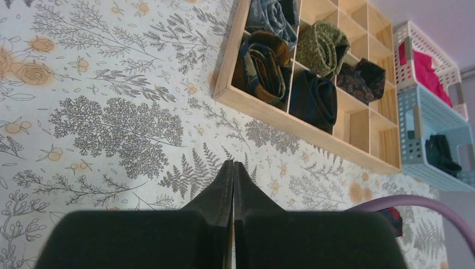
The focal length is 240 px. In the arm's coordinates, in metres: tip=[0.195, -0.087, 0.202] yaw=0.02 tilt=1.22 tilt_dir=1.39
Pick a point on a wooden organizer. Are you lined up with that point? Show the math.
Wooden organizer: at (363, 139)
Going straight down, the gripper lands at: (165, 189)
Error right in the image ≈ 0.390 m
Error up in the image ≈ 0.115 m
Image right, in the arm's axes = (cos(yaw), sin(yaw)) = (cos(0.02), sin(0.02)) = (1.000, 0.020)
Image up, in the arm's axes = (-sin(yaw), cos(yaw)) = (-0.020, 1.000)
Move = error right × image right + error up × image up = 0.390 × (1.000, 0.020) + 0.115 × (-0.020, 1.000) = (0.388, 0.123) m
New position = tip + move = (0.195, -0.087) + (0.388, 0.123) = (0.583, 0.036) m
Distance to move = √(0.388² + 0.123²) = 0.407 m
Lined up (within 0.02 m)? 0.407 ≥ 0.02, so no
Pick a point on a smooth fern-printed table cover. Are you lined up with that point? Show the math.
Smooth fern-printed table cover: at (119, 134)
Going straight down, the gripper lands at: (165, 189)
Error right in the image ≈ -0.064 m
Error up in the image ≈ 0.065 m
Image right, in the arm's axes = (cos(yaw), sin(yaw)) = (cos(0.02), sin(0.02)) = (1.000, 0.020)
Image up, in the arm's axes = (-sin(yaw), cos(yaw)) = (-0.020, 1.000)
Move = error right × image right + error up × image up = -0.064 × (1.000, 0.020) + 0.065 × (-0.020, 1.000) = (-0.065, 0.064) m
New position = tip + move = (0.195, -0.087) + (-0.065, 0.064) = (0.130, -0.023) m
Distance to move = √((-0.065)² + 0.064²) = 0.091 m
Lined up (within 0.02 m)? 0.091 ≥ 0.02, so no
